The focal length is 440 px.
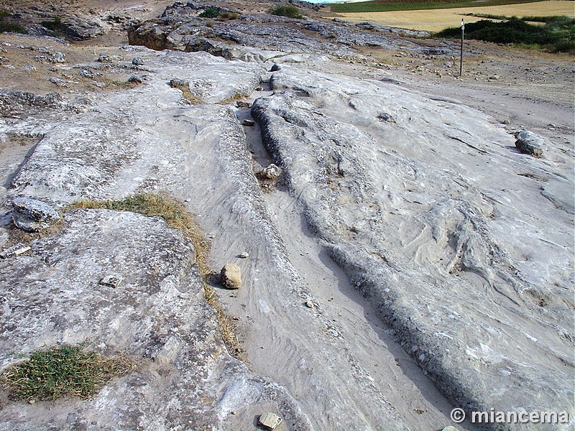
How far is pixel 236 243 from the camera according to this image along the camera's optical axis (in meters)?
7.56

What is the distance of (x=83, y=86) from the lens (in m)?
13.1

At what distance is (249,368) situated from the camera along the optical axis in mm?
5309

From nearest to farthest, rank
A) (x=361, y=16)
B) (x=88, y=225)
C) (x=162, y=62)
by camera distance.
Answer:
(x=88, y=225) < (x=162, y=62) < (x=361, y=16)

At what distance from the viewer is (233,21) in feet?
115

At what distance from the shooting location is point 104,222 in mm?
6680

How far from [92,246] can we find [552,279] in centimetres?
803

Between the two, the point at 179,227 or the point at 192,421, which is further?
the point at 179,227

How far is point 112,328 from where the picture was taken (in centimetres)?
498

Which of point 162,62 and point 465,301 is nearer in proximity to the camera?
point 465,301

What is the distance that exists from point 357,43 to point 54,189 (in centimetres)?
2887

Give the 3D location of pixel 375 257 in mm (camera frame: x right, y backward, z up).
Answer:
(1593, -7918, -761)

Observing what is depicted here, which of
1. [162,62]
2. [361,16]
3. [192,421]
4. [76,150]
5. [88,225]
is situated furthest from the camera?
[361,16]

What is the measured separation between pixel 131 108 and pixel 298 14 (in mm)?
36767

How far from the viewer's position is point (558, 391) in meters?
5.33

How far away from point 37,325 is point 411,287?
5.21 m

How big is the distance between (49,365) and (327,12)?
2485 inches

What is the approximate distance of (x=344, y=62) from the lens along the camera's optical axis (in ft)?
85.5

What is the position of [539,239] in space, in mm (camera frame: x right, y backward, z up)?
(5369, -9328, -513)

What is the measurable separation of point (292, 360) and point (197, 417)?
4.89ft

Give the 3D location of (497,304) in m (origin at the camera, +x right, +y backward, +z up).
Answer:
(3.55, -7.40, -1.51)

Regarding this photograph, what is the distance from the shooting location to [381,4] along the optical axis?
76250 millimetres

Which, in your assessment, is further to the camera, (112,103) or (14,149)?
(112,103)
